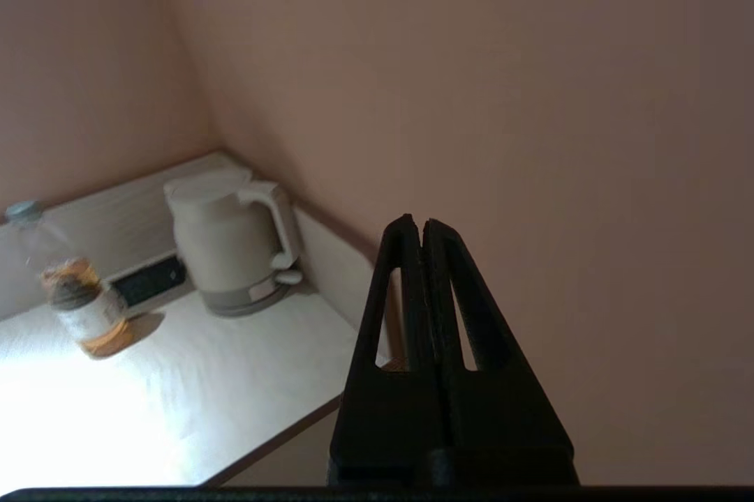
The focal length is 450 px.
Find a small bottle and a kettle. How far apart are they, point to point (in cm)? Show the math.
Small bottle: at (87, 304), depth ≈ 58.9 cm
Kettle: at (236, 236), depth ≈ 60.7 cm
Difference across the image ≈ 21.2 cm
Depth difference = 60.7 − 58.9 = 1.8 cm
Straight-line distance = √(difference across the image² + depth difference²) = √(21.2² + 1.8²) = 21.3 cm
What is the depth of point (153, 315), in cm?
69.5
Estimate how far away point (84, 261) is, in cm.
58.0
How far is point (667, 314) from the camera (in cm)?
24.8
